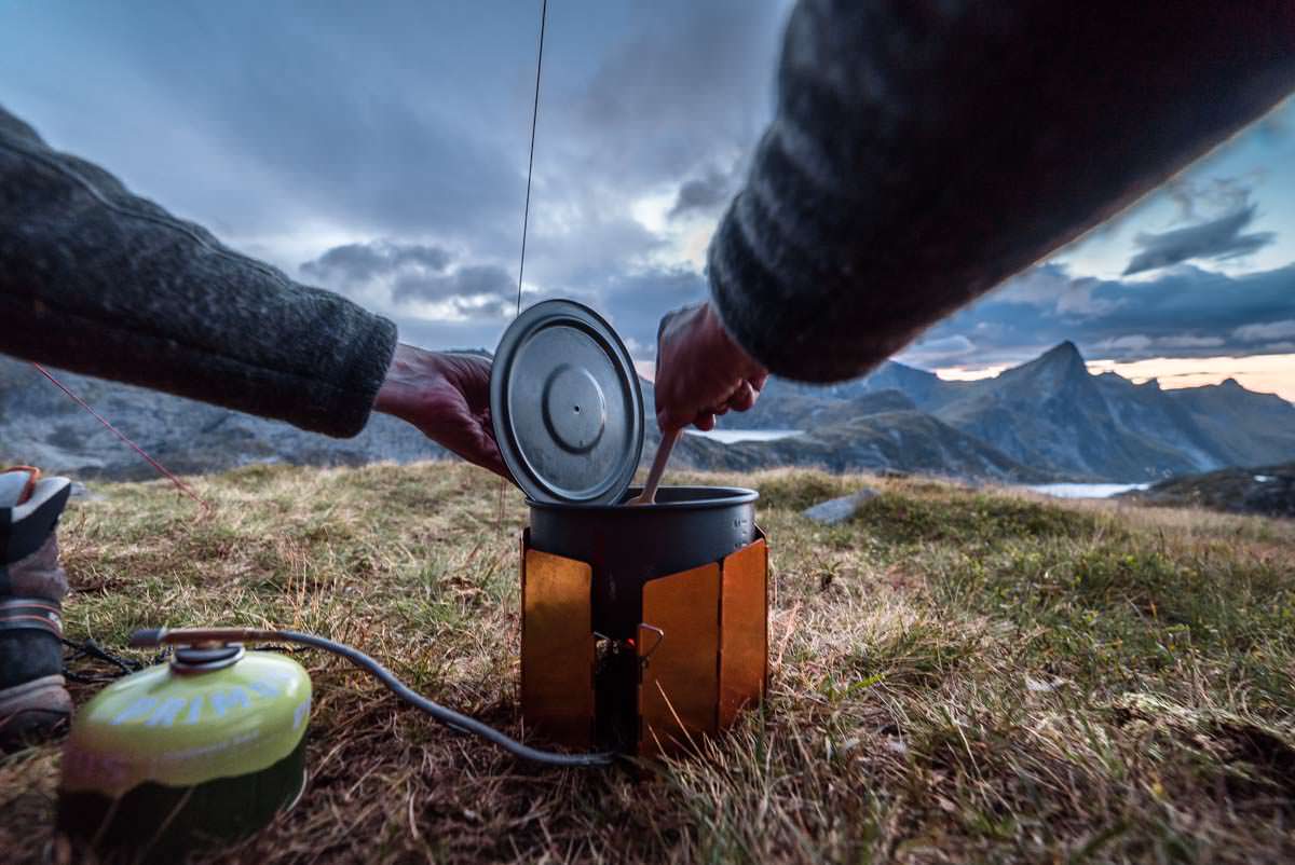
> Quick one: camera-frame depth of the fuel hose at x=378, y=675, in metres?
It's roughly 0.432 metres from the lens.
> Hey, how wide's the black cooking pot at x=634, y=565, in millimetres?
Looks like 171 millimetres.
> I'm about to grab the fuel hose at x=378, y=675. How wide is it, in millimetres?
Probably around 8 millimetres.
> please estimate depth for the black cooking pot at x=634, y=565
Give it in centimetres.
Estimated at 43.6 centimetres.
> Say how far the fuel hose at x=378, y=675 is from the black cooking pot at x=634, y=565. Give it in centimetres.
roughly 17.7 centimetres
